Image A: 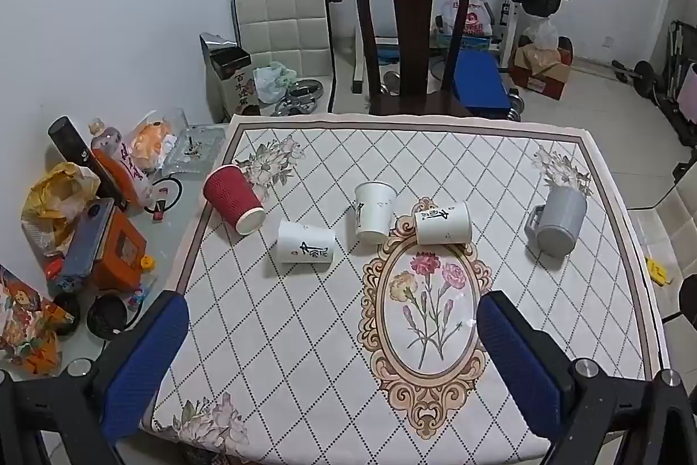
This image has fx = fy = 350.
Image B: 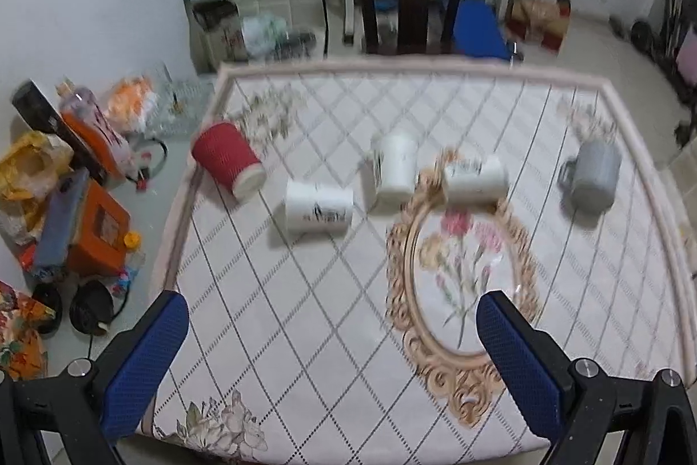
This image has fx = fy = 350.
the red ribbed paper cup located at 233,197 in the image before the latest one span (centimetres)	13.0
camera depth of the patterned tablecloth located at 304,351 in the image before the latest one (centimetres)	48.0
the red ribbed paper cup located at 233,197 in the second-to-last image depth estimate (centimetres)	59.4
